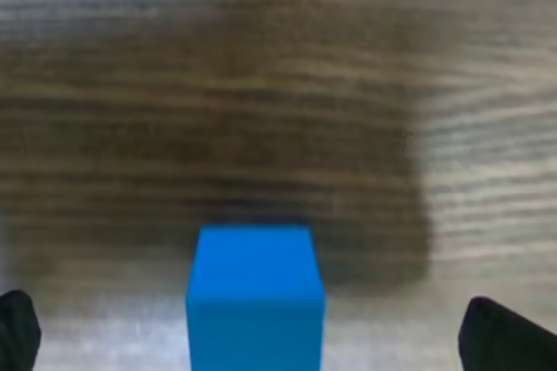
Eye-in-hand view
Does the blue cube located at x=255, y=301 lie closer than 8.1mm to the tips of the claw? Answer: no
